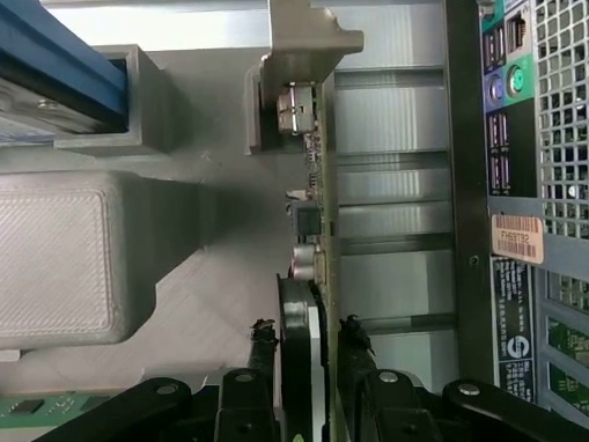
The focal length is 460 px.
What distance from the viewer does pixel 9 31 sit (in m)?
0.094

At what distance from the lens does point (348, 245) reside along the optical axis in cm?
22.2

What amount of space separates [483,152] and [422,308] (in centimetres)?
8.0

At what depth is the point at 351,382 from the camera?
0.405ft

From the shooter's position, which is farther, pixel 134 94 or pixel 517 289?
pixel 517 289

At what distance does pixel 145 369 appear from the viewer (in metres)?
0.215

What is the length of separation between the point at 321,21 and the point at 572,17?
100mm

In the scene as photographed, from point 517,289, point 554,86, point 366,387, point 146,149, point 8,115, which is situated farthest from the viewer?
point 517,289

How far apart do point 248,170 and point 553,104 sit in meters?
0.125

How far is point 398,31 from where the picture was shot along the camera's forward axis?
215 mm

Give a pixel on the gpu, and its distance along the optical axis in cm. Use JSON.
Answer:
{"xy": [313, 216], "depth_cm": 13.9}

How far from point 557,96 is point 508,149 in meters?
0.032

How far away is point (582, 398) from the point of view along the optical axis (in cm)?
21.1

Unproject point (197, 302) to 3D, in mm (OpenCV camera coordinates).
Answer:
(-46, 38, 215)

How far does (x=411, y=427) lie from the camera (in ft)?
0.278

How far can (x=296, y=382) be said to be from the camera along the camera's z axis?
14.0cm

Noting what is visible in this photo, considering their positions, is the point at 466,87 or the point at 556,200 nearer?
the point at 556,200

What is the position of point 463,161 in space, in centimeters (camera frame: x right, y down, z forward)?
(7.5, -2.6, 20.2)
